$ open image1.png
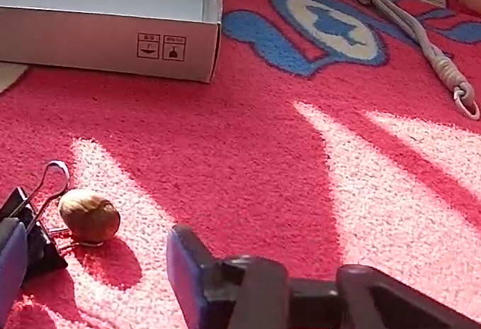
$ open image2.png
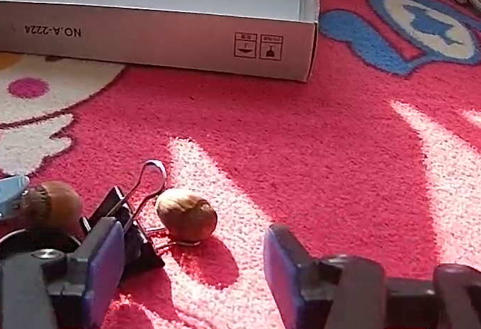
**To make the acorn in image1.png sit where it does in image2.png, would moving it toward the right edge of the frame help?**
yes

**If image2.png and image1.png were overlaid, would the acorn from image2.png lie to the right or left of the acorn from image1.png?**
right

